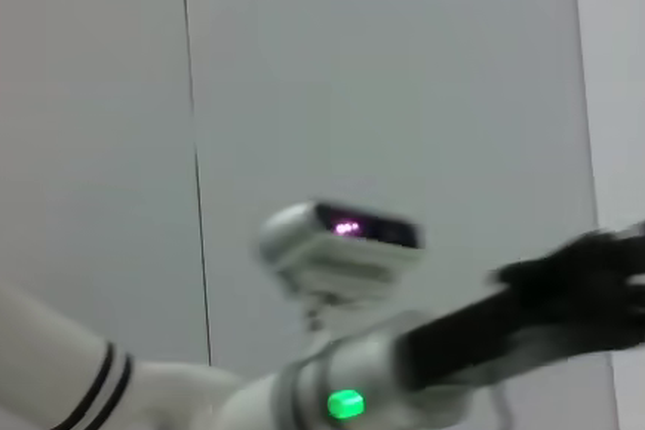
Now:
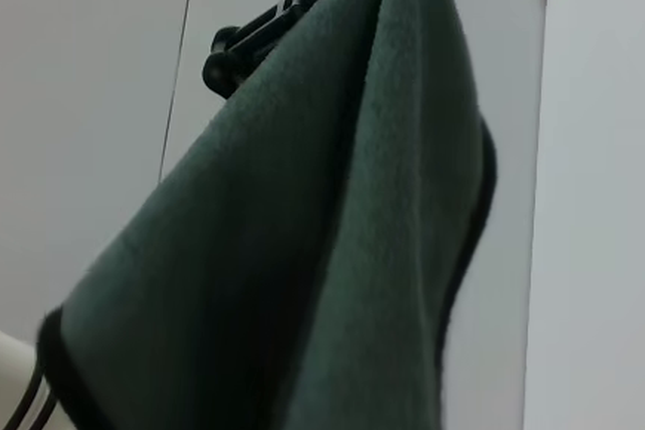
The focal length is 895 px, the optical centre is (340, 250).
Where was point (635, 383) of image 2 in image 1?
out of view
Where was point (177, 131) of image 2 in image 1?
[194, 14]
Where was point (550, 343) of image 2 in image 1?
[613, 146]
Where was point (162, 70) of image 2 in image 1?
out of view
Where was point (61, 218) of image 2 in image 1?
[104, 127]
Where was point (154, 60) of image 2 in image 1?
out of view
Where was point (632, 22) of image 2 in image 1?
out of view
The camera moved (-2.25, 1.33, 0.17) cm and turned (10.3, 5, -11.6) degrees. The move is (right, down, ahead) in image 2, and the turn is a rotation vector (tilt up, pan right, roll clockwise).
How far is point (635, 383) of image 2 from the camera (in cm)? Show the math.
In image 1: out of view, so can't triangulate
Depth ≈ 83.6 cm
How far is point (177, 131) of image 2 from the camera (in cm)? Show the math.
In image 1: (194, 14)
Lens distortion: small
With the camera's turn undone = (194, 14) rotated by (-10.3, -5, 11.6) degrees = (153, 145)
Parallax in x = 153 - 177 = -24 px
Pixels from centre = 153 - 340 = -187 px
Depth = (focal length · move right - pixels from centre · move ahead) / parallax = (895 · (-2.25) - (-187) · 0.17) / (-24) = (-2013.75 - (-31.79)) / (-24) = -1981.96 / (-24) = 82.6 cm
